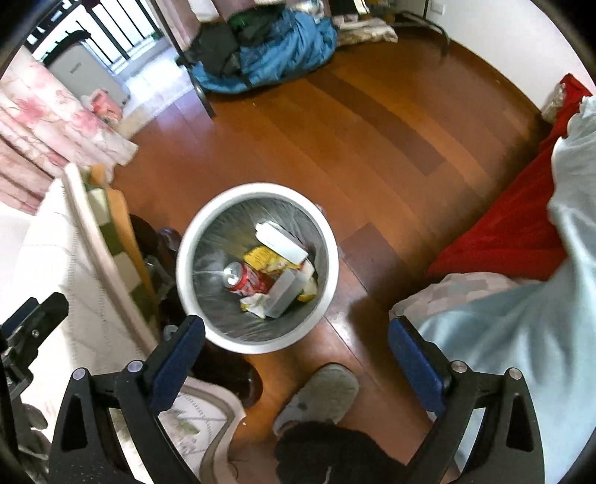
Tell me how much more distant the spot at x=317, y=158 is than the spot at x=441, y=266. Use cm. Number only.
27.4
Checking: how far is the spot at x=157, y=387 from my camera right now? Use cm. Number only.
6.1
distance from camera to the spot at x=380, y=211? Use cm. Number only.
59.3
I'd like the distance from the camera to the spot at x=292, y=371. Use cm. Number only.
54.0
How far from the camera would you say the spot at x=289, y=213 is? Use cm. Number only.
37.8
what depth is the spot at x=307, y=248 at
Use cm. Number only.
46.1
